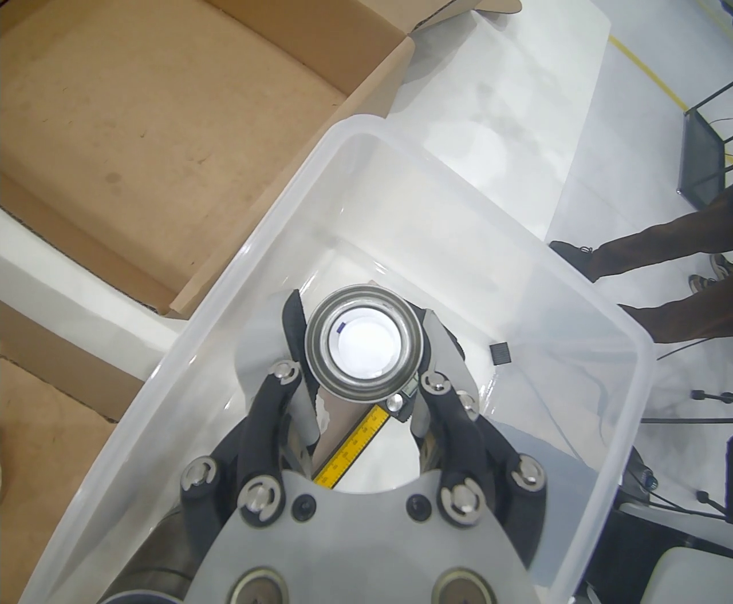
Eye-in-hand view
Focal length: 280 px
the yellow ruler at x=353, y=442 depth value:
18.0 cm
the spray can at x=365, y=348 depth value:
9.7 cm
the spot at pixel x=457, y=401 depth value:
8.5 cm
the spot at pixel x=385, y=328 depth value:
9.7 cm
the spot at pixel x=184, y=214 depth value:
18.0 cm
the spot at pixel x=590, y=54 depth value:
30.8 cm
